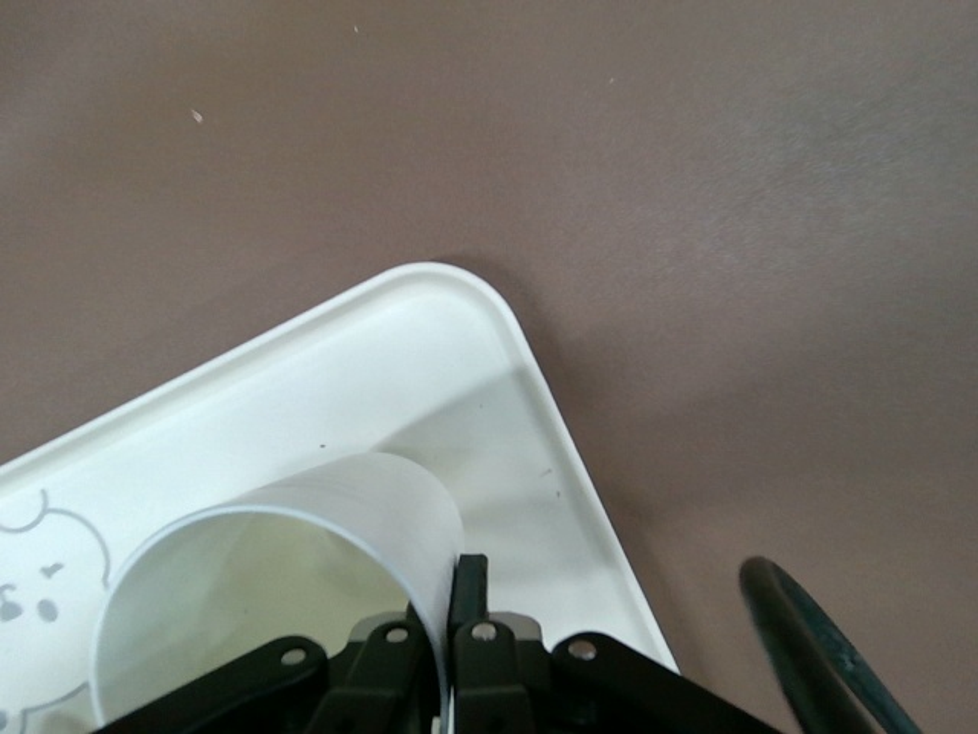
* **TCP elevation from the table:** 51 mm
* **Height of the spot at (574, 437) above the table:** 0 mm
